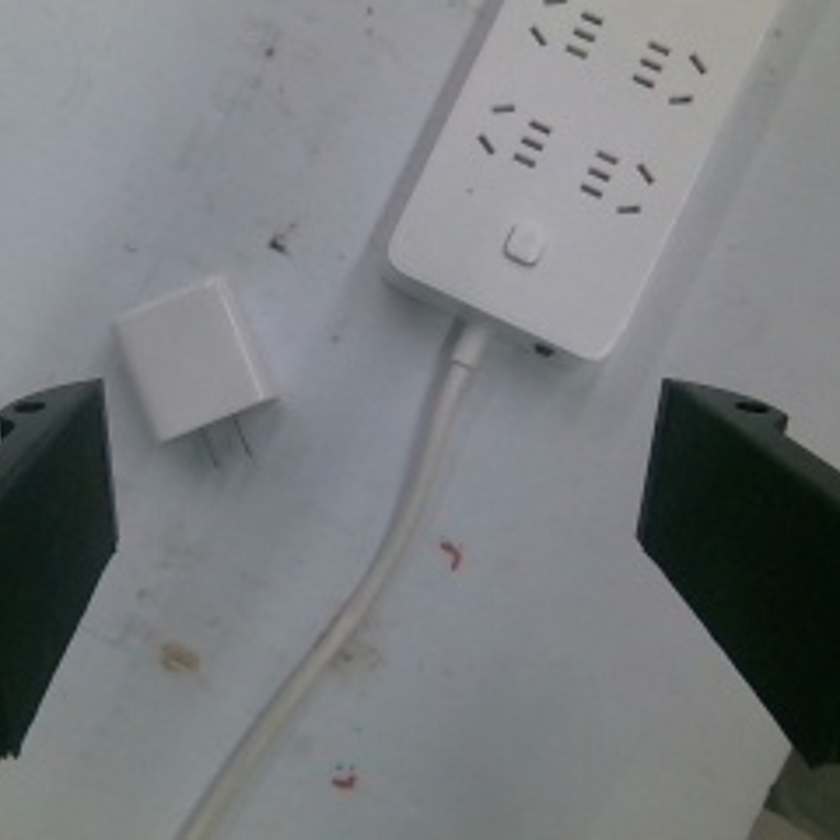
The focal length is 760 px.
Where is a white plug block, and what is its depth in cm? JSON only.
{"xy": [593, 103], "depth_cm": 26.1}
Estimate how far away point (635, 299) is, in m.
0.258
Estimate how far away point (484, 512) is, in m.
0.287
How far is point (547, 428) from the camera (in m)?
0.287
